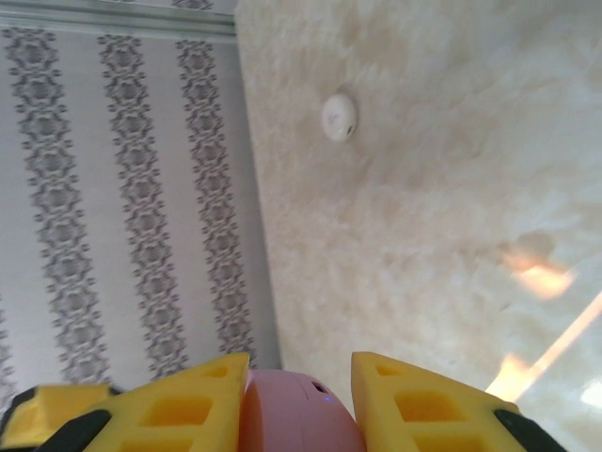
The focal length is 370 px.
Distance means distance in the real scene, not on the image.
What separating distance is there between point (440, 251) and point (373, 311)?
0.431ft

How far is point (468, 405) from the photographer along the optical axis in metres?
0.07

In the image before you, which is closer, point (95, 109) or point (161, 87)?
point (95, 109)

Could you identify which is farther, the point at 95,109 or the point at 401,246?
the point at 95,109

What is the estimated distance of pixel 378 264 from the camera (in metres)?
0.39

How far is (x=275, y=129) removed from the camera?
0.59m

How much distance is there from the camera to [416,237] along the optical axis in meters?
0.34

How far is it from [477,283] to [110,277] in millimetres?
608

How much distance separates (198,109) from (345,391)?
570 mm

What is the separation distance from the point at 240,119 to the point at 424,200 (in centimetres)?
53.4

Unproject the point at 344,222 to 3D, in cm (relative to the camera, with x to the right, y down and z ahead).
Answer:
(5.2, -0.9, 44.5)

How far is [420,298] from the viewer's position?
343mm

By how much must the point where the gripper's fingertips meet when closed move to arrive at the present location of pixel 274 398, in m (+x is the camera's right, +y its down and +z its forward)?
(-0.008, 0.010, 0.007)

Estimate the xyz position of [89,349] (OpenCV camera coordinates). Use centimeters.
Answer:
(-37.1, 21.0, 64.4)

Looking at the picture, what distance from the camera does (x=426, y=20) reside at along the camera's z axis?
0.29m

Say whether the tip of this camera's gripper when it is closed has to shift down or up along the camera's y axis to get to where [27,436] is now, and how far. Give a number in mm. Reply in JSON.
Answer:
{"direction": "down", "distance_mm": 63}

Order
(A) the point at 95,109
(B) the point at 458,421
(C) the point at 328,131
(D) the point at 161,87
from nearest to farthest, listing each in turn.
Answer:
(B) the point at 458,421 → (C) the point at 328,131 → (A) the point at 95,109 → (D) the point at 161,87

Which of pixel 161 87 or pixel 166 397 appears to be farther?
pixel 161 87

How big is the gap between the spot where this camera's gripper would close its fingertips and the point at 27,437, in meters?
0.17

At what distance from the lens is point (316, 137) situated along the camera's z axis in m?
0.47

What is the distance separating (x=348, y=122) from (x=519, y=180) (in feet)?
0.62

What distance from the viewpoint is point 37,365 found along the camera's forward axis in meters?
0.61

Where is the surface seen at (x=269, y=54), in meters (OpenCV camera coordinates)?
(-0.049, -0.271, 0.569)

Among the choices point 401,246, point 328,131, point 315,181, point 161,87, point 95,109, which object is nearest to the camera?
point 401,246

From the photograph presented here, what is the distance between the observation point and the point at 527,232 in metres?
0.24

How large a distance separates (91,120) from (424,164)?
1.948 feet

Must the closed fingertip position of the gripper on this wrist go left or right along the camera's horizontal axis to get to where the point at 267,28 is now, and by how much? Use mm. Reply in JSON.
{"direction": "left", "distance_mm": 52}
